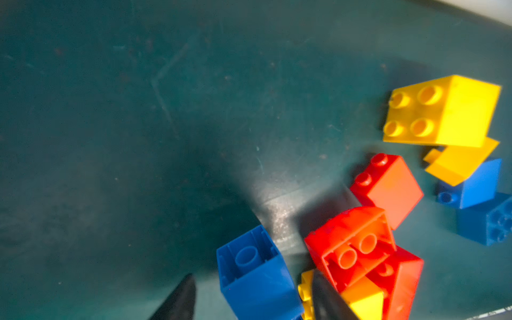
The width across the small red lego seen at (386, 188) works out to 4.1 cm.
Comparing how far the small blue plastic brick seen at (258, 289) and the small red lego seen at (386, 188) are from the camera, the farther is the small red lego.
